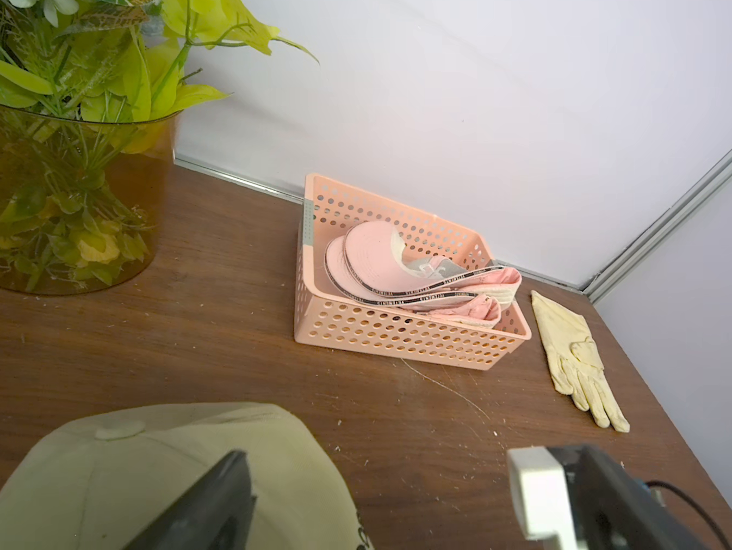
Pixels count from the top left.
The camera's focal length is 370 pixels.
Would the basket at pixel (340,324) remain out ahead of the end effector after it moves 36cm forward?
nope
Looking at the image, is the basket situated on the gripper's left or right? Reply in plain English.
My answer: left.
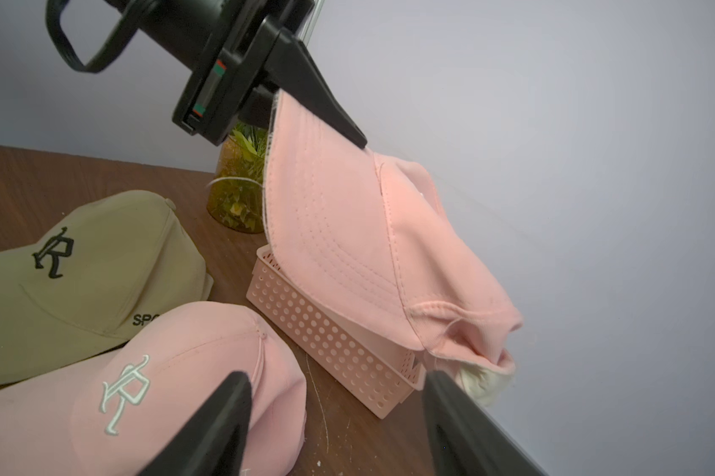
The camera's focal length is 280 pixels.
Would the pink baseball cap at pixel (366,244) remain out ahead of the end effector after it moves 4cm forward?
yep
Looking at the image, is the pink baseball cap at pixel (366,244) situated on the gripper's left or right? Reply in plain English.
My answer: right.
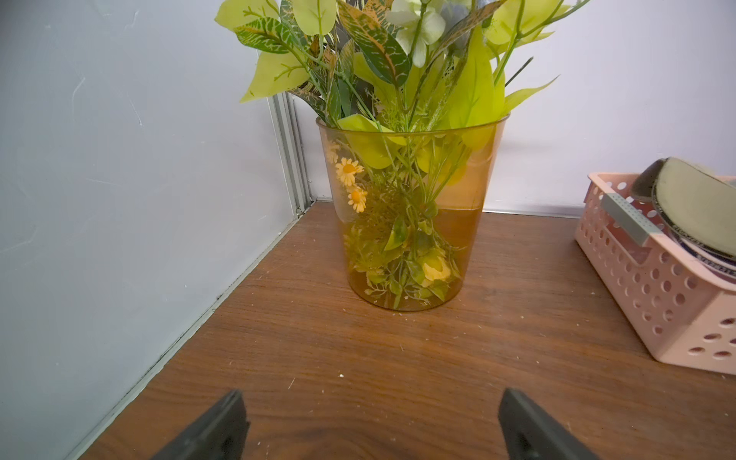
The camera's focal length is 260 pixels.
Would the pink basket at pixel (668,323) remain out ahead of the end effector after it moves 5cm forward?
yep
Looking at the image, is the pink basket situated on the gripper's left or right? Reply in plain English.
My answer: right.
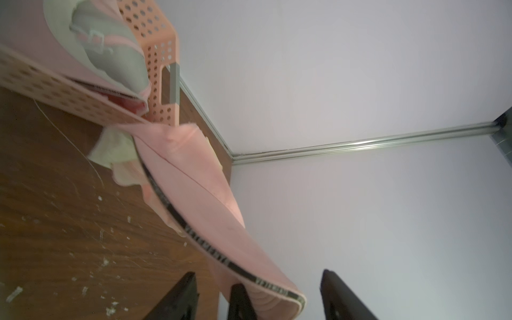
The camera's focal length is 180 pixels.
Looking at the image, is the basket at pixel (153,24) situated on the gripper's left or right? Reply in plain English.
My answer: left.
